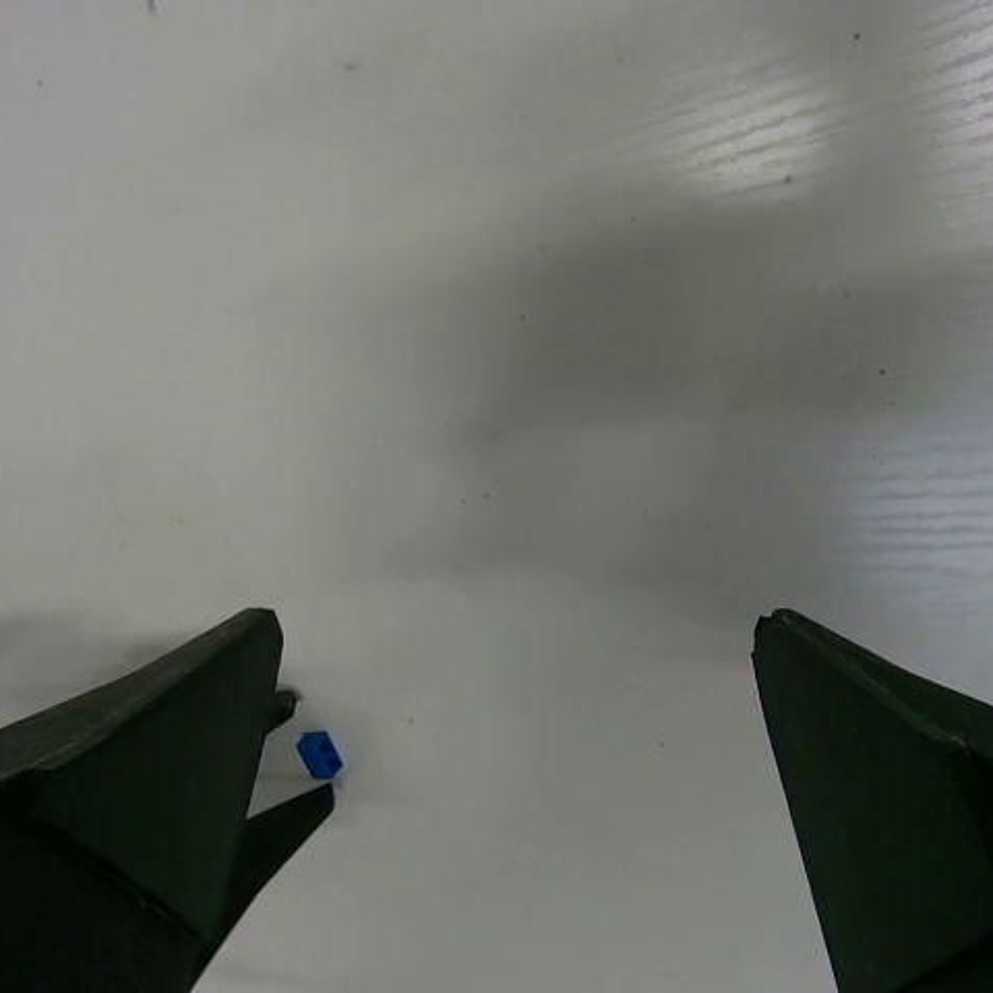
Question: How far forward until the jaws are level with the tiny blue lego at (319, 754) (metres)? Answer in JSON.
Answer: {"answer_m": 0.044}

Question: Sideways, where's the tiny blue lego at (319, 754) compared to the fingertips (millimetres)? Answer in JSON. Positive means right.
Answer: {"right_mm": -73}

